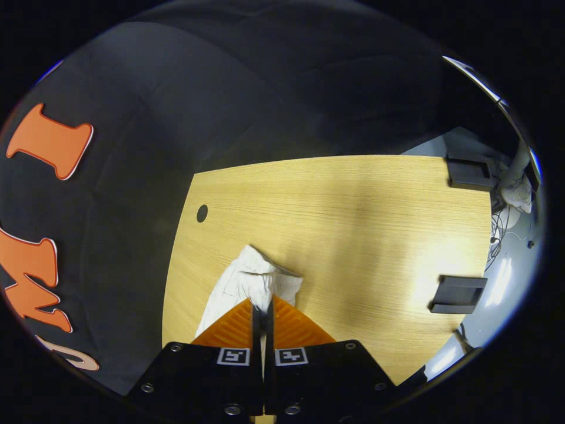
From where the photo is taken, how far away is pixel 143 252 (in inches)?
17.57

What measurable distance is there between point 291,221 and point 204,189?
0.342 meters

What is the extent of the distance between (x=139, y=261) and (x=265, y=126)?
68.4 cm

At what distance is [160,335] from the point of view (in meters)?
0.454

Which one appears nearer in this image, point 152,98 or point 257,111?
point 152,98

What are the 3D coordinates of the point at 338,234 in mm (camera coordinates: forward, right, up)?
(278, 87, -38)

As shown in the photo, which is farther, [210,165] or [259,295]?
[210,165]

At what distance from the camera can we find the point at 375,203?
10.27 inches

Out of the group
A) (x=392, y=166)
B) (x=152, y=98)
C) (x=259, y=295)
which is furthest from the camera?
(x=152, y=98)

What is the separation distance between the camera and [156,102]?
0.378 metres

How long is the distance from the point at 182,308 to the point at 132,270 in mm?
202

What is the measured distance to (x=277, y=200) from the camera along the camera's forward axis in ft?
1.204

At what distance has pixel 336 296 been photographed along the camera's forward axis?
242 millimetres

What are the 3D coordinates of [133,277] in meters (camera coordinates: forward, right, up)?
(0.402, -0.443, -0.224)

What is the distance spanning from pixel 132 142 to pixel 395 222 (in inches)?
25.53

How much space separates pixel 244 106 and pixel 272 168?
360 mm

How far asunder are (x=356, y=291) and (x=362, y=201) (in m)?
0.152

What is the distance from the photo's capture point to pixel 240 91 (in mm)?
506

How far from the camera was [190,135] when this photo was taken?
52.3 centimetres

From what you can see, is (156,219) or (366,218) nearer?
(366,218)

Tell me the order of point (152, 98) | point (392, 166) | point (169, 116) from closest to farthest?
1. point (392, 166)
2. point (152, 98)
3. point (169, 116)

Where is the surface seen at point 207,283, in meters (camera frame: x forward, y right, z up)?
(0.398, -0.177, -0.197)

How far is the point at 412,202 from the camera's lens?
0.748 ft
